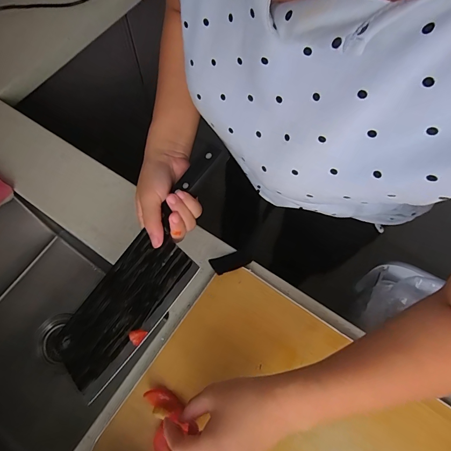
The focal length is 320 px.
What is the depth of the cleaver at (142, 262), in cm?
34.4
